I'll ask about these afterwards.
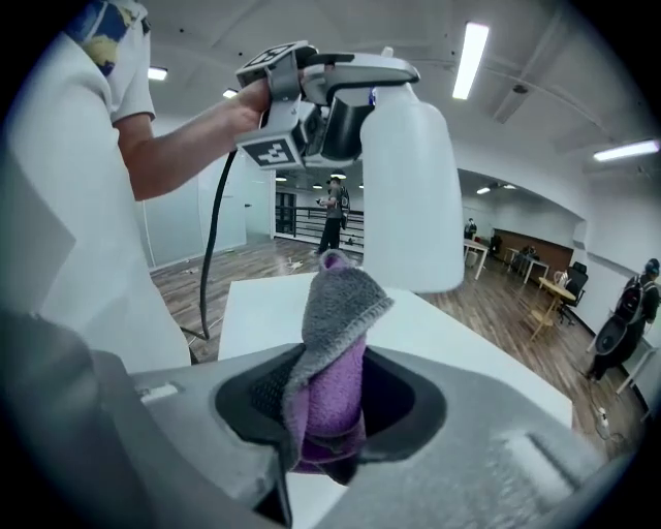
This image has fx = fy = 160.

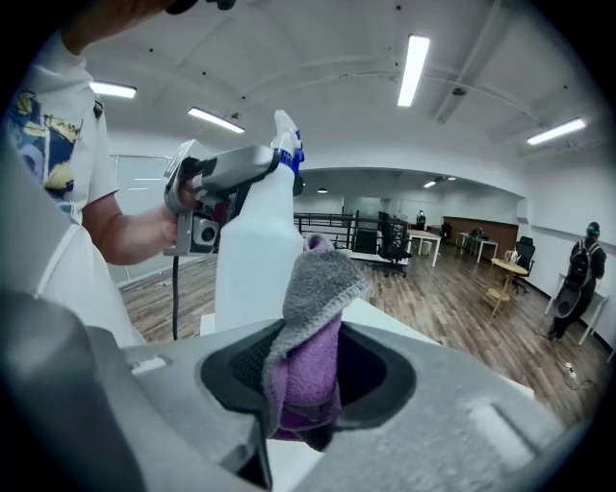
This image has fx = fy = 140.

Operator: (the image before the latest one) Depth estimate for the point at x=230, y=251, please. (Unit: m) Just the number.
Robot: 3.02
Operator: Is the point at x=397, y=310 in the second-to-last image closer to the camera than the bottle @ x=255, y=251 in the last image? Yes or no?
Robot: no
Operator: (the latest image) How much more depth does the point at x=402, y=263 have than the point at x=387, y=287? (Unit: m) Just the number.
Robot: 0.86
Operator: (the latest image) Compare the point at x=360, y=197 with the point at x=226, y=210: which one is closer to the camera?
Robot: point at x=226, y=210
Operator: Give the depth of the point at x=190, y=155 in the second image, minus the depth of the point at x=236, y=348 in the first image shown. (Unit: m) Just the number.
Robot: -0.14
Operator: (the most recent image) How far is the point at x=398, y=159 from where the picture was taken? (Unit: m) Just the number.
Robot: 2.47
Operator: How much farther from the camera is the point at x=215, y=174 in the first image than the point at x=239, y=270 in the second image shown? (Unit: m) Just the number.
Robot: 2.36
